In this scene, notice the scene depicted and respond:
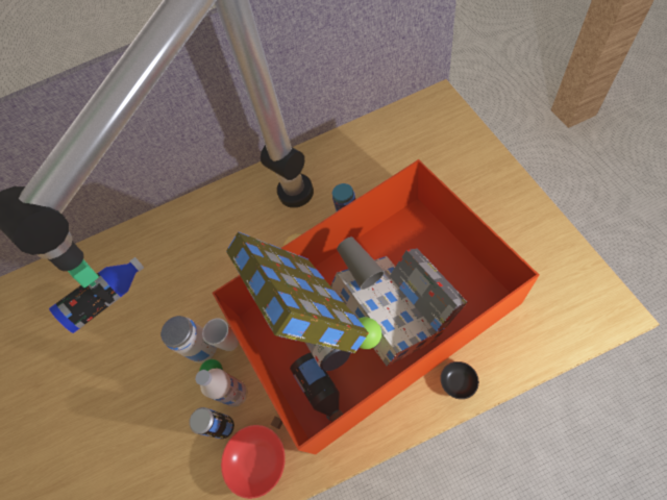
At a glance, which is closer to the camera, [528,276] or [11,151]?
[528,276]

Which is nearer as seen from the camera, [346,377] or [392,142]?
[346,377]

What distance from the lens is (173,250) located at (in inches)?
50.97

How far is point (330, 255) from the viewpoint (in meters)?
1.198

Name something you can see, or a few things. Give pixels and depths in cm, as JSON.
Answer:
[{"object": "bottle", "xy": [222, 386], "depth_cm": 93.4}, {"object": "cup", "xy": [360, 264], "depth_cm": 98.1}, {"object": "box", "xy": [427, 289], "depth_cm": 97.6}, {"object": "bowl", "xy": [252, 461], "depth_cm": 98.5}]

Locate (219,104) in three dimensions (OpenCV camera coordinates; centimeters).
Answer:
(-30.6, -39.0, 117.3)

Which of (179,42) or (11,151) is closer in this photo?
(179,42)

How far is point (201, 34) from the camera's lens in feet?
3.299

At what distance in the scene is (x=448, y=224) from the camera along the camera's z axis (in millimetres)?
1156

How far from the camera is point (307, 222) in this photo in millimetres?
1265

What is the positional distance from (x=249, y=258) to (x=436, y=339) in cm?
48.2

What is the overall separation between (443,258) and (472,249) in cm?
7.7

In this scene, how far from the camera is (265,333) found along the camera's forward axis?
3.687ft

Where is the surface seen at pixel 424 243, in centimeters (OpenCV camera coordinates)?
(24.4, -1.8, 117.1)

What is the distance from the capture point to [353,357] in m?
1.059

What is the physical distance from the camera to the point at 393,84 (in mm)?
1367

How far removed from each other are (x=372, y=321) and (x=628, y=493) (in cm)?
133.0

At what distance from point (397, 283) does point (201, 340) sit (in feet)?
1.597
